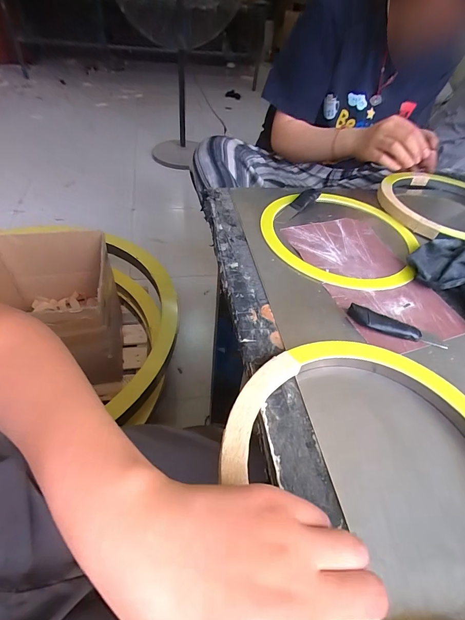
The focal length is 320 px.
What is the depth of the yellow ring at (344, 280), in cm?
45.5
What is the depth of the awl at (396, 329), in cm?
33.7
